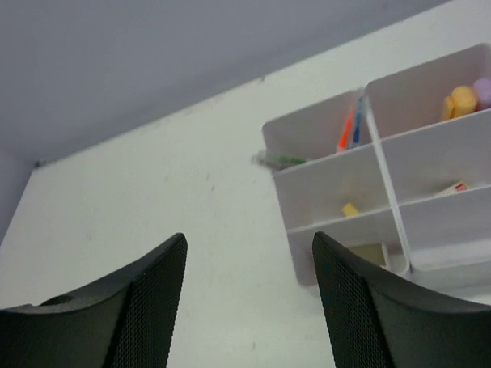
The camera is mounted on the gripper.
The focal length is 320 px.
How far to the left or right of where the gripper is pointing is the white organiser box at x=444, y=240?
Right by 18.6 centimetres.
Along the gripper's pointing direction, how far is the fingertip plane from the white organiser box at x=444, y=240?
7.9 centimetres.
